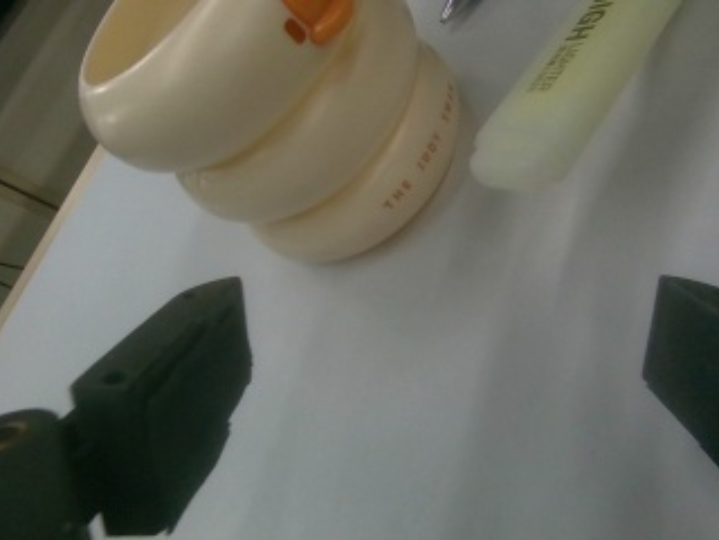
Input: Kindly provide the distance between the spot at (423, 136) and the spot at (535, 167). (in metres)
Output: about 0.064 m
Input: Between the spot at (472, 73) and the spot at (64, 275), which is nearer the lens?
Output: the spot at (472, 73)
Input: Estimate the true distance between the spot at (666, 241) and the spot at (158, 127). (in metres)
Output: about 0.141 m
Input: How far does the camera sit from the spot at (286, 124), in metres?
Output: about 0.140 m
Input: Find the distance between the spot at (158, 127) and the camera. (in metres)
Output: about 0.133 m
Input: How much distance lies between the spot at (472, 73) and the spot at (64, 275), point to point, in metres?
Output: about 0.314 m
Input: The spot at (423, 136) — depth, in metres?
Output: about 0.163 m
